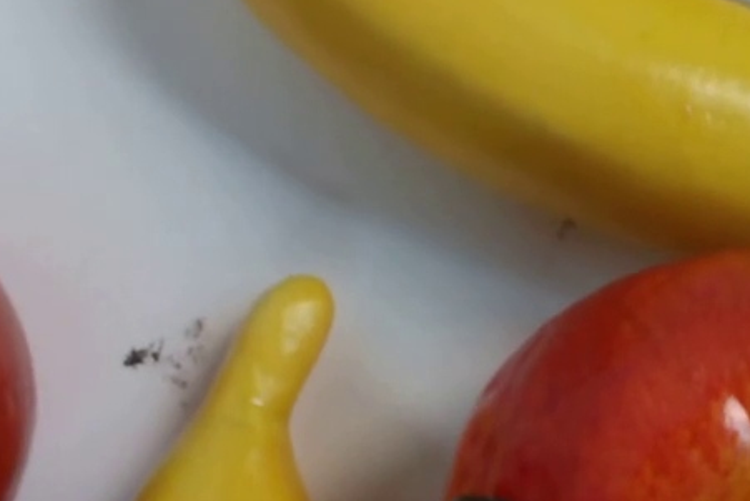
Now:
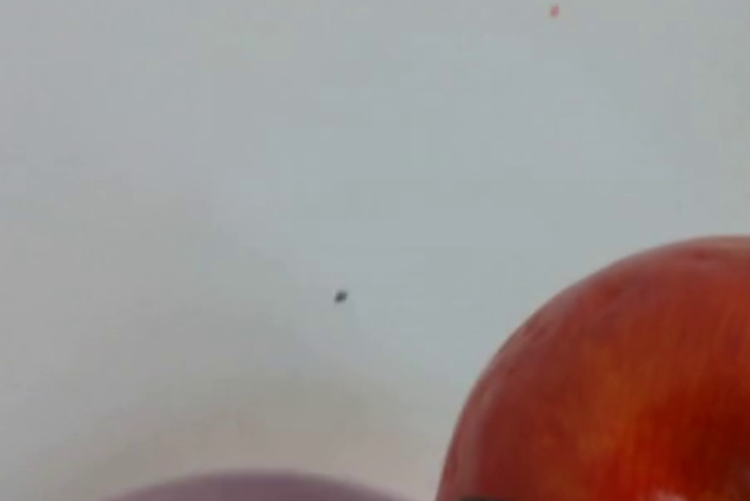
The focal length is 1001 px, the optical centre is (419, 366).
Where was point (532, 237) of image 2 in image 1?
out of view
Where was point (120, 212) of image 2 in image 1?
out of view
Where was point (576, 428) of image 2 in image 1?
moved
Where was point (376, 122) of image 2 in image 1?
out of view
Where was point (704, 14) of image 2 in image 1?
out of view
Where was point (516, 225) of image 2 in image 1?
out of view
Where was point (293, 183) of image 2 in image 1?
out of view
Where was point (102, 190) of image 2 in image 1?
out of view
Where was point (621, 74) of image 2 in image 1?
out of view
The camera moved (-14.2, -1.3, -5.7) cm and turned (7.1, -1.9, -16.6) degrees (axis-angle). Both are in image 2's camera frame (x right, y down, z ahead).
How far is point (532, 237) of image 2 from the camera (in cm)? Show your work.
Same point in image 1: out of view, so can't triangulate
Depth by eye ≈ 26.5 cm
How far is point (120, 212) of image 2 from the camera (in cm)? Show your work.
Same point in image 1: out of view, so can't triangulate
Depth by eye ≈ 27.9 cm
